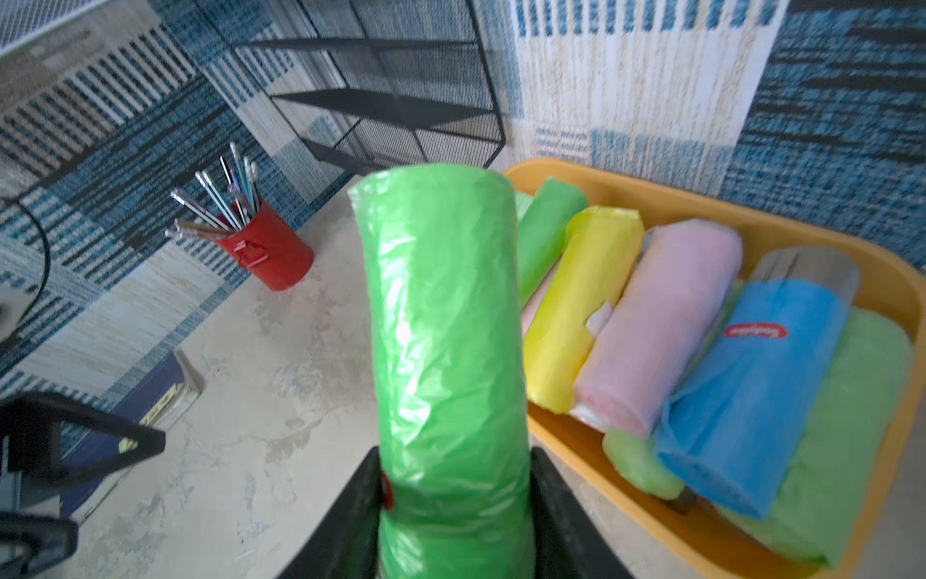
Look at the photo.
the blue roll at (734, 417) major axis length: 150 mm
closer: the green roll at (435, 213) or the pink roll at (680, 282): the green roll
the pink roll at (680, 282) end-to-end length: 141 mm
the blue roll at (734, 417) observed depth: 163 mm
